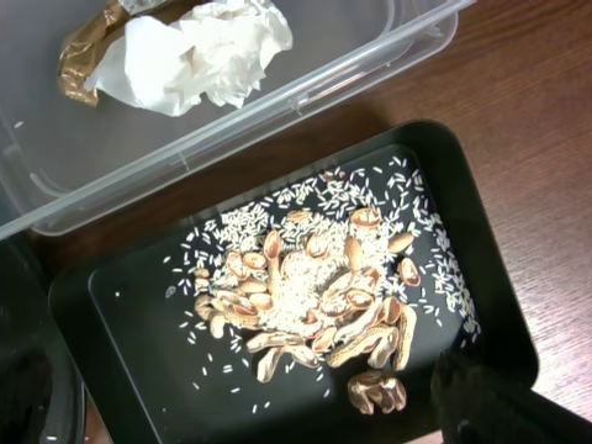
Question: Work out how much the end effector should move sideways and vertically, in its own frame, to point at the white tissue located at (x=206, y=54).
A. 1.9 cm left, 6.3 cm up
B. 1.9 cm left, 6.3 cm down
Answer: A

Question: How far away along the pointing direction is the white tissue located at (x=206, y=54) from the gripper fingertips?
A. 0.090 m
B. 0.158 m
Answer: B

